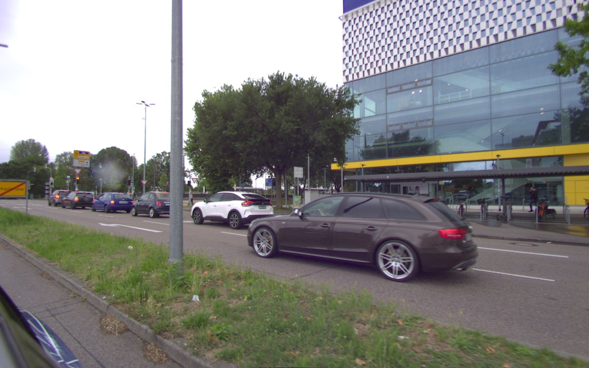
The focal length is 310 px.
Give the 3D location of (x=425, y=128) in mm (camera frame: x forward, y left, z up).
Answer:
(33089, -14640, 5741)

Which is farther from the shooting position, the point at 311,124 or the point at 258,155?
the point at 311,124

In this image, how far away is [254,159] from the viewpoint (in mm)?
21670

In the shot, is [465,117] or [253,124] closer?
[253,124]

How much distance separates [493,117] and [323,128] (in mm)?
18560

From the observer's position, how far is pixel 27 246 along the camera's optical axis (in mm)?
6927

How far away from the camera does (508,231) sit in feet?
13.3

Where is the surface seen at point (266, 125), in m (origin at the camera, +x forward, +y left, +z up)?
(21.09, 1.64, 3.86)

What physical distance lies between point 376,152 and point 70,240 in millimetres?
45604

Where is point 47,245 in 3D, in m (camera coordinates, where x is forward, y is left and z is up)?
(6.76, 5.36, -1.35)

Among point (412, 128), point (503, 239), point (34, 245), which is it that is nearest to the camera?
point (503, 239)

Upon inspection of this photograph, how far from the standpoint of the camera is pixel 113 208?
20782mm

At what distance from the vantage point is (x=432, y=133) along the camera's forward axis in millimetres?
32529

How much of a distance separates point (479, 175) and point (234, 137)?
16086mm

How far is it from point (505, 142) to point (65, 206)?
130 ft

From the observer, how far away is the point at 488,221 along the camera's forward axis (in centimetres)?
414

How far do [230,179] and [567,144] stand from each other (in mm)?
36992

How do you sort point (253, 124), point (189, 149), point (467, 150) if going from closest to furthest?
point (253, 124) < point (467, 150) < point (189, 149)

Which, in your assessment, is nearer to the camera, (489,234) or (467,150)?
(489,234)

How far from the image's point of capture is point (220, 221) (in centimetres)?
1283

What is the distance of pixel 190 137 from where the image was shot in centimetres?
4294

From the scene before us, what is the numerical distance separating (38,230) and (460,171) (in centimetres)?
1869

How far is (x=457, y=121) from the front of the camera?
30897 mm
